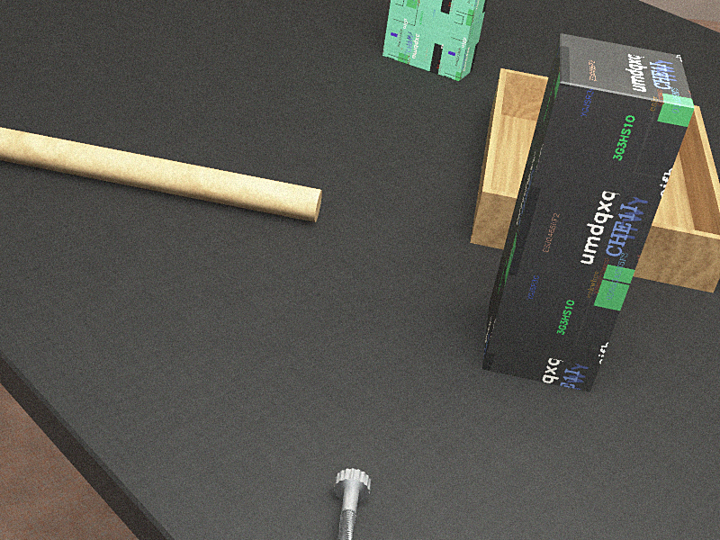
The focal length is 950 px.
[INFO] the bolt seen at x=351, y=495 vs the spot at pixel x=234, y=309 nearer: bolt seen at x=351, y=495
[INFO] the spot at pixel x=609, y=203 camera range (cm): 52.1
[INFO] depth of the box seen at x=584, y=208 (cm): 52.6
